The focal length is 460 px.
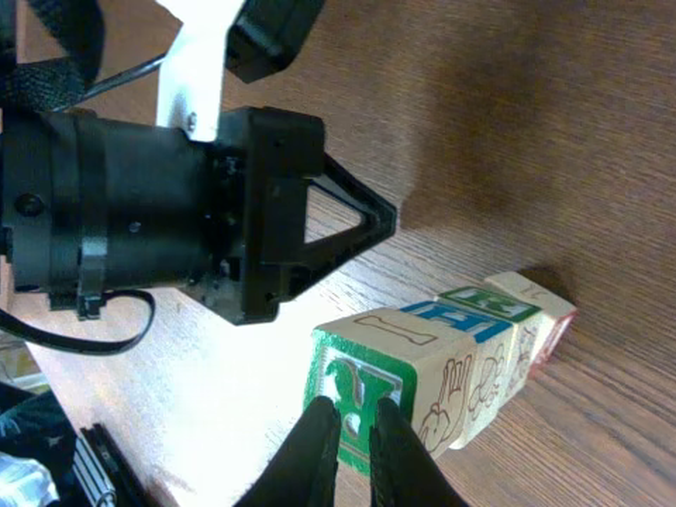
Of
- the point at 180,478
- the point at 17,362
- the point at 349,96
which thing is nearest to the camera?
the point at 349,96

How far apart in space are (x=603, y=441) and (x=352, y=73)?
0.699 ft

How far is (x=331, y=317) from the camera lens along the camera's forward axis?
27.1 cm

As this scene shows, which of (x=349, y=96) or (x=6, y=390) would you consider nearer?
(x=349, y=96)

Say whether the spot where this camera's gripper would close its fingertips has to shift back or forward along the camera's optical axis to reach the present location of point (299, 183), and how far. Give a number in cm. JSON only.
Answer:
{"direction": "forward", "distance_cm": 5.0}

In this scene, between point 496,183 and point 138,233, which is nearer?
point 138,233

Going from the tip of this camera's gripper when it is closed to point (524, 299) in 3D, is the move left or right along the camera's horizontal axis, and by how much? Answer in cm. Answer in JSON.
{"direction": "right", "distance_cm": 6.9}

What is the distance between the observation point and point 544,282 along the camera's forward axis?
0.190 metres

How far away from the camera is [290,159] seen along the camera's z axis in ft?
0.465

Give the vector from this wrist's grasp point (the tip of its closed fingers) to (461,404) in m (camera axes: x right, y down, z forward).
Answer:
(0.031, 0.006, 0.027)

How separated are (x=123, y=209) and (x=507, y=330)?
121 millimetres

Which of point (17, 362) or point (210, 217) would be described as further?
point (17, 362)

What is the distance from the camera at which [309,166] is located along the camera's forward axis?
14.6 cm

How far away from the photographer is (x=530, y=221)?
193 mm

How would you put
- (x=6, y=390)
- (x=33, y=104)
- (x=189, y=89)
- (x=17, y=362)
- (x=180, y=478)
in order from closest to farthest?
(x=33, y=104)
(x=189, y=89)
(x=180, y=478)
(x=6, y=390)
(x=17, y=362)

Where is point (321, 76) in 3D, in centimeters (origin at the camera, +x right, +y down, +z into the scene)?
(-0.9, -10.4, 26.8)

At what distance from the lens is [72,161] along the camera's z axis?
0.129 metres

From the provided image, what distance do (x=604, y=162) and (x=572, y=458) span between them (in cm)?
12.1

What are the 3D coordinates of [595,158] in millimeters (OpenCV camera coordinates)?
(101, -37, 175)

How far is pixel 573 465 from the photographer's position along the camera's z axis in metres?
0.185

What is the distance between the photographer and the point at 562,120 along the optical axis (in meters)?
0.182

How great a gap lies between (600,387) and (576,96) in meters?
0.116

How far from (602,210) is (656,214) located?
18mm

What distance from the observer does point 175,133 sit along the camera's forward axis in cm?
15.6

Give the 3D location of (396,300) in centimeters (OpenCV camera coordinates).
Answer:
(3.1, 2.5, 24.0)

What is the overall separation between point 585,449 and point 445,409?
0.109m

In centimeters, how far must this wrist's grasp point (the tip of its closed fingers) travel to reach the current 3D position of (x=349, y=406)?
0.7
